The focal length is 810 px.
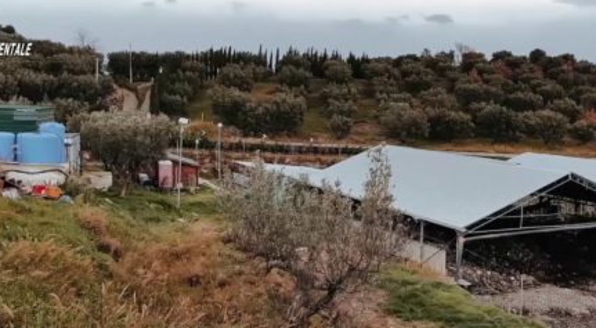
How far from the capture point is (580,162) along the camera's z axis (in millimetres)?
29067

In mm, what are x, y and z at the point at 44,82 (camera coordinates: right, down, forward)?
(-12732, -4104, 40386)

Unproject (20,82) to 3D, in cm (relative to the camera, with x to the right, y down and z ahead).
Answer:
(-1371, -403, 3959)

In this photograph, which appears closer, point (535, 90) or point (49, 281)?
point (49, 281)

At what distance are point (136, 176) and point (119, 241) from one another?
41.7ft

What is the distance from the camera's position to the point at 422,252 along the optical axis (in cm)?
2080

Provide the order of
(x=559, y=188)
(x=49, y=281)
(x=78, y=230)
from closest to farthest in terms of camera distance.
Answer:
(x=49, y=281) → (x=78, y=230) → (x=559, y=188)

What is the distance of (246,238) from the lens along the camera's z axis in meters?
10.7

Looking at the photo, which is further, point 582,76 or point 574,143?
point 582,76

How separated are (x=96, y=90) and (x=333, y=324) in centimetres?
3455

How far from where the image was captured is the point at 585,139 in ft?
153

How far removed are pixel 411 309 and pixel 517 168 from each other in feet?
31.0

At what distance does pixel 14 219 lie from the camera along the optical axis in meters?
12.6

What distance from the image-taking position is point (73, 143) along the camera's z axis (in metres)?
23.8

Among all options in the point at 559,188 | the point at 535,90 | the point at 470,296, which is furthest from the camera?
the point at 535,90

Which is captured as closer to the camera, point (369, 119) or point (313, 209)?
point (313, 209)

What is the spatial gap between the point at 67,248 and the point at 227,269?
8.75 feet

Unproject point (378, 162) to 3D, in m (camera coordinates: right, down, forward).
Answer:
(0.94, -0.02, 9.48)

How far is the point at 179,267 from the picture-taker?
490 inches

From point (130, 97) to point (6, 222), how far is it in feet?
121

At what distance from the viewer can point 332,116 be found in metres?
47.9

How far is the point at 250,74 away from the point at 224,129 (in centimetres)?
1282

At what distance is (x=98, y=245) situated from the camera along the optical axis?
13306 mm
